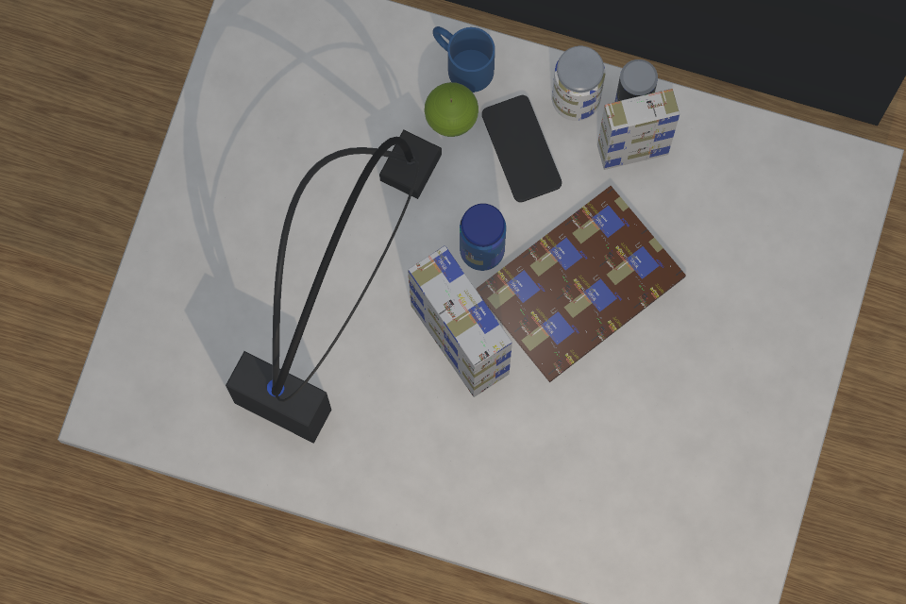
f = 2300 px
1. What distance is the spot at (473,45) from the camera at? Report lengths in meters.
3.34 m.
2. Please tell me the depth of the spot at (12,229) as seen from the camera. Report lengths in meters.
3.99 m.
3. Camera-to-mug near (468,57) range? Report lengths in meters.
3.35 m.
